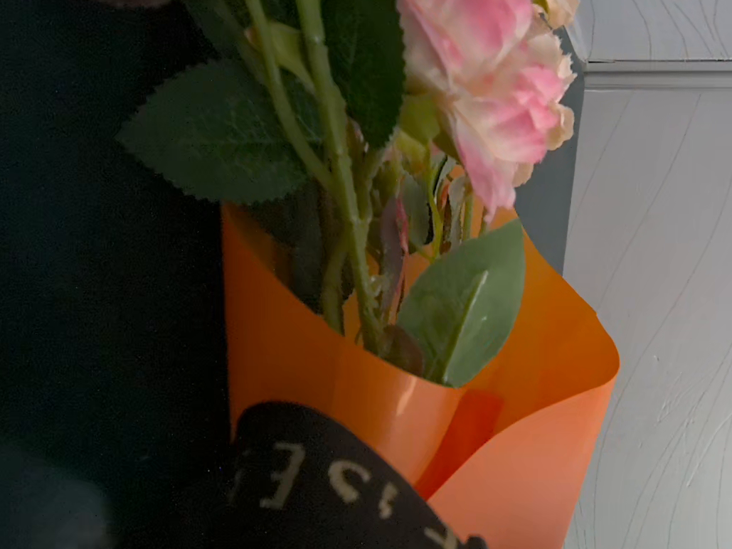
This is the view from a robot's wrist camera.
What distance separates the point at (115, 185) from the point at (390, 82)?
[A] 3.1 centimeters
[B] 1.6 centimeters
[C] 11.7 centimeters
[D] 6.1 centimeters
D
please estimate depth for the point at (149, 338)
[A] 12.2 centimeters
[B] 7.5 centimeters
A
How far away does the point at (109, 254) sit from the point where this was shot?
[A] 5.7 centimeters
[B] 11.3 centimeters
B
Which has the larger depth value, the point at (390, 82) or the point at (448, 358)?
[A] the point at (448, 358)
[B] the point at (390, 82)
A
How much is the distance from the point at (149, 338) to the point at (132, 225)? Use cm.
2.5 centimeters
Estimate the distance between the camera and the point at (115, 185).
[A] 5.6 centimeters
[B] 11.3 centimeters
[C] 45.0 centimeters
[D] 22.5 centimeters
B
